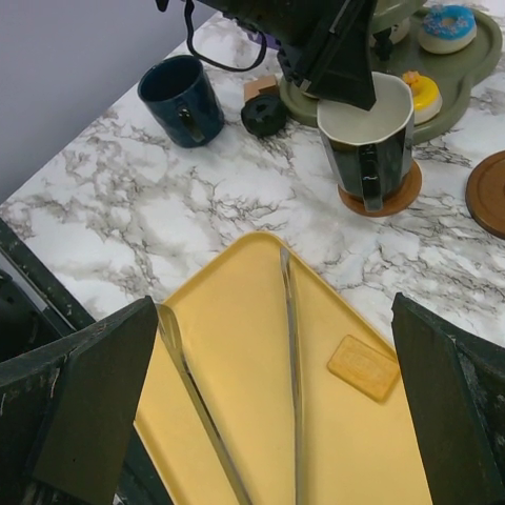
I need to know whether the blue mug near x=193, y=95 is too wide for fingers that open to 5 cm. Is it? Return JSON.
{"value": true}
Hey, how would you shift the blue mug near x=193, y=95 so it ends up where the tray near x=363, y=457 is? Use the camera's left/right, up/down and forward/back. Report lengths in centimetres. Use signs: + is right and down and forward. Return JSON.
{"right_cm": 17.7, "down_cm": 35.5, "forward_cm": -17.7}
